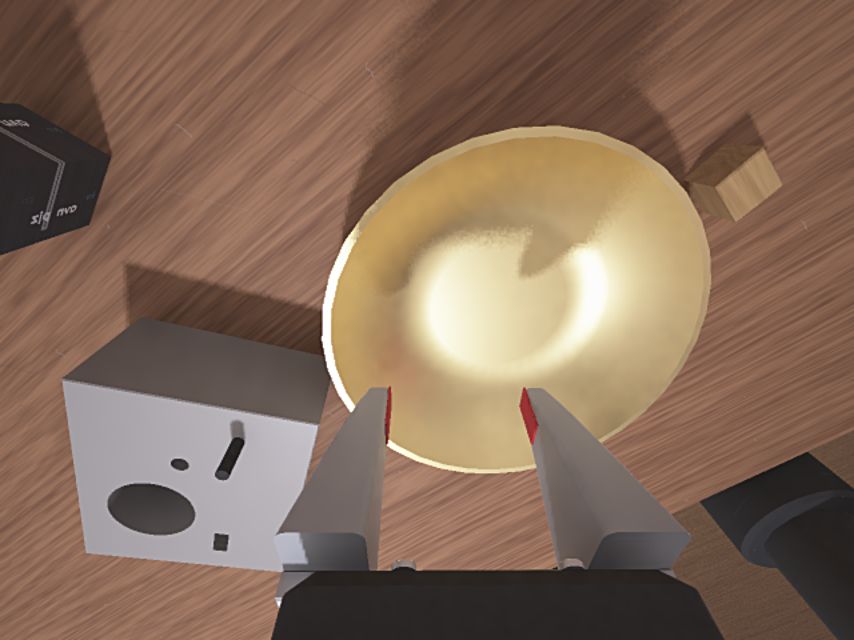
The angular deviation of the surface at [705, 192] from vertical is 0 deg.
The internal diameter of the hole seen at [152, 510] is 3.7 cm.
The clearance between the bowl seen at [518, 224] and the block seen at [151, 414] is 0.9 cm.
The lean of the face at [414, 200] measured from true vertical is 39 deg.
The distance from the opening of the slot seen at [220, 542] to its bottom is 0.7 cm.
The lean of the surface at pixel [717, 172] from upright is 0 deg.
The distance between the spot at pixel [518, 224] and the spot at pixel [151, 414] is 16.9 cm.
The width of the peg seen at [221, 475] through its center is 0.5 cm.
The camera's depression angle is 62 deg.
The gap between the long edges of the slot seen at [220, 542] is 0.7 cm.
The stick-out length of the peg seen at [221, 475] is 1.7 cm.
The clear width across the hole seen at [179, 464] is 0.7 cm.
